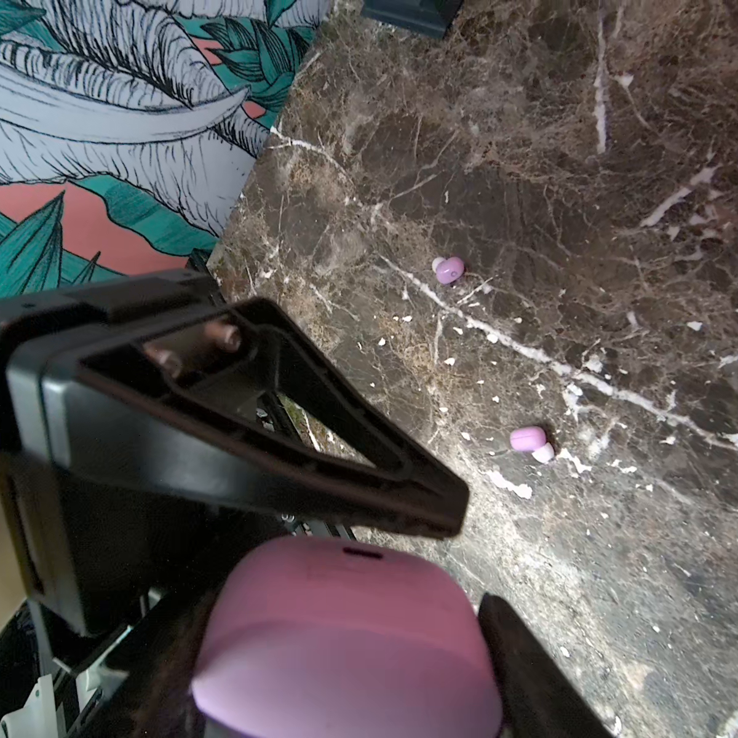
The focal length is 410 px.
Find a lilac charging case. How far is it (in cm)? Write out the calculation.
Pixel: (343, 644)
Edge pixels: (205, 637), (481, 637)
Size in pixels = 481 - 205 = 276 px
True size ≈ 5.0 cm
Depth = focal length · true size / size in pixels = 410 · 5.0 / 276 = 7.4 cm
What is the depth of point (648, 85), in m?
0.25
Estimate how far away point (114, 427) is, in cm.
7.6
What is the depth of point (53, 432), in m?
0.08
